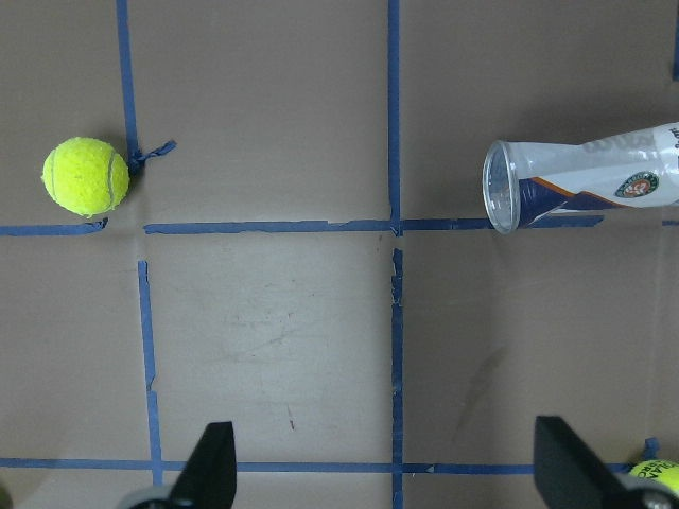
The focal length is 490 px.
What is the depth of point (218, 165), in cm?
44.9
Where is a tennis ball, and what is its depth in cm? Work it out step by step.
Location: (86, 177)
Opposite edges: (58, 204), (113, 149)
Apparent span = √((113 − 58)² + (204 − 149)²) = 78 px
Physical span ≈ 6.4 cm
Depth = focal length × physical span ÷ apparent span = 490 × 6.4 ÷ 78 = 40.2 cm
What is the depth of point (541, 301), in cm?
45.2
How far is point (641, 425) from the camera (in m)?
0.46
